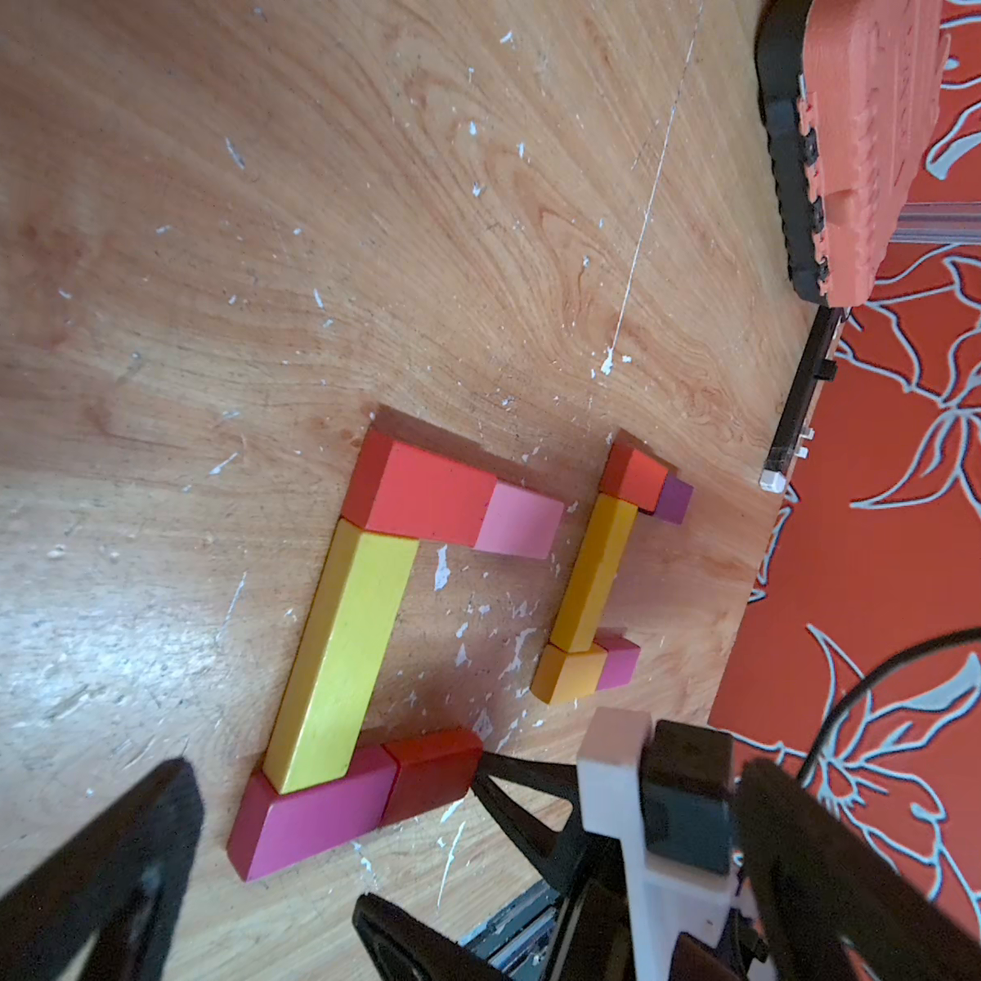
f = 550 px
Question: In a horizontally flipped copy of this photo, which side of the long yellow bar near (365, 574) would the orange block near (632, 475) be on: right or left?
a: left
b: right
Answer: a

Question: If the orange block near (632, 475) and the red block near (414, 495) were lined up directly in front of the lens without changing how far each is from it, which would stay fully visible, the orange block near (632, 475) or the red block near (414, 495)?
a: the orange block
b: the red block
Answer: b

Question: If the photo is rotated 90 degrees clockwise, which ends up farther right: the pink block near (284, 829) or the long yellow bar?
a: the pink block
b: the long yellow bar
Answer: b

Question: Suppose the pink block near (284, 829) and the orange block near (632, 475) traded spots. Would the pink block near (284, 829) then be nearer the camera than the orange block near (632, 475)?
a: no
b: yes
Answer: a

Question: Using screen coordinates where y increases downward, is the dy needed to move a cursor from the long yellow bar to the pink block near (284, 829) positive or negative?
a: positive
b: negative
Answer: a

Question: If the hand sits mid-frame, which side of it, right or left, has more room to spare because of the pink block near (284, 829)?
a: right
b: left
Answer: a

